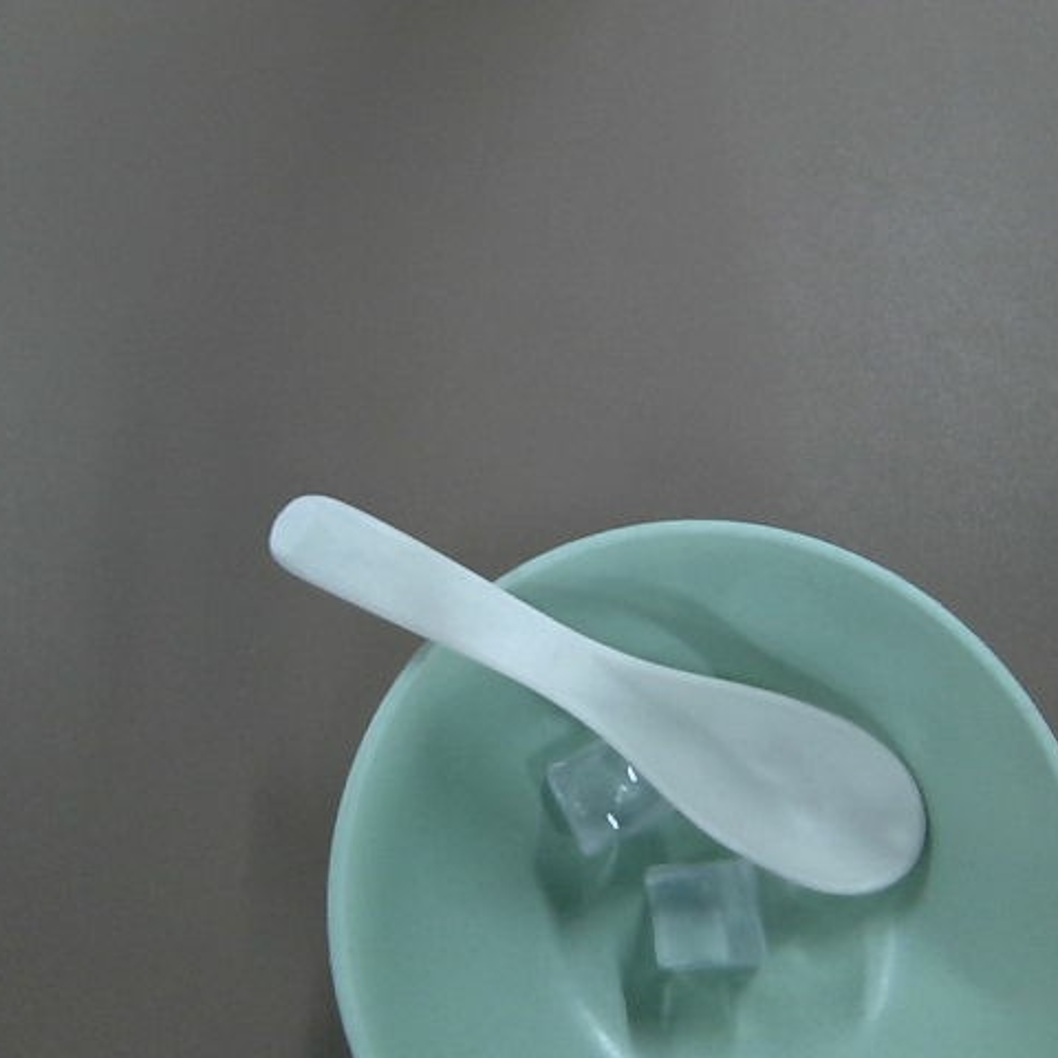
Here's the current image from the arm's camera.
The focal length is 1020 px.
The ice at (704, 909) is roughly 0.9 inches across.
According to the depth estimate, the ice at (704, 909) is 8.7 inches from the camera.
